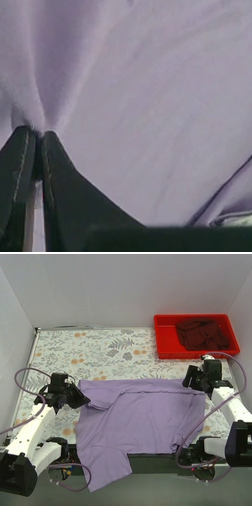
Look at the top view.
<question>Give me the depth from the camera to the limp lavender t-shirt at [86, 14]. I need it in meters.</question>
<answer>0.245 m</answer>
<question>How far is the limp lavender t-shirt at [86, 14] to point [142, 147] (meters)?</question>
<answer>0.171 m</answer>
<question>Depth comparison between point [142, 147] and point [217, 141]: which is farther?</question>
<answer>point [217, 141]</answer>
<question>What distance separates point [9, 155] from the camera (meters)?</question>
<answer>0.112 m</answer>
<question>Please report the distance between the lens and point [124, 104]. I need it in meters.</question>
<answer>0.347 m</answer>
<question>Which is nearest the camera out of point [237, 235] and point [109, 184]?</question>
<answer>point [237, 235]</answer>
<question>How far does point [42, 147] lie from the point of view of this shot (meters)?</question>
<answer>0.121 m</answer>
